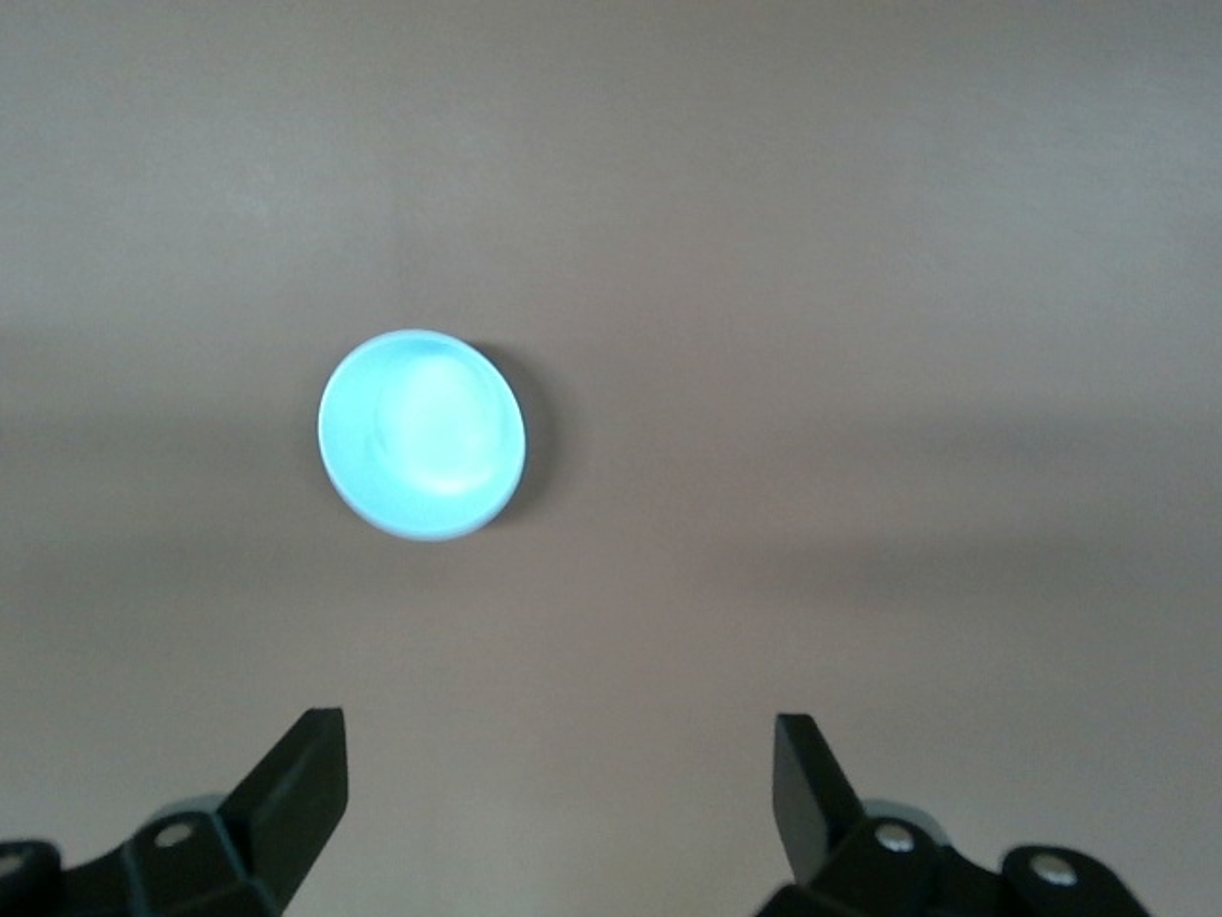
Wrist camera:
Is the blue bowl's width bigger than 7 in? Return a boolean.
false
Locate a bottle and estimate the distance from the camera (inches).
no bottle in this image
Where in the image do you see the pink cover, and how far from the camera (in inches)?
can't see any pink cover
